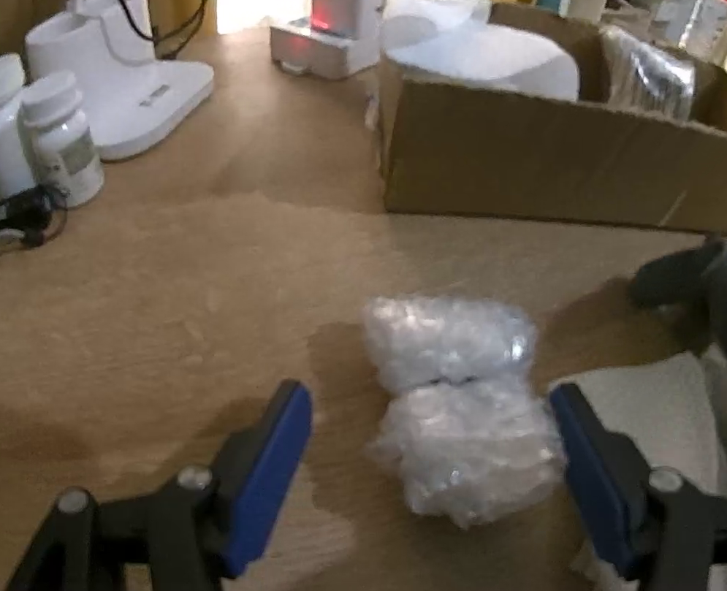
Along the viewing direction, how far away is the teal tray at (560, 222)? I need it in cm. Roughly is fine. not in frame
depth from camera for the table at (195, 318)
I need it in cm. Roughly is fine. around 16 centimetres
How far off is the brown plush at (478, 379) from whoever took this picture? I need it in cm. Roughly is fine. brown plush not found
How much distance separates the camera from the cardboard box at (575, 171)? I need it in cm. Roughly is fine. around 16 centimetres
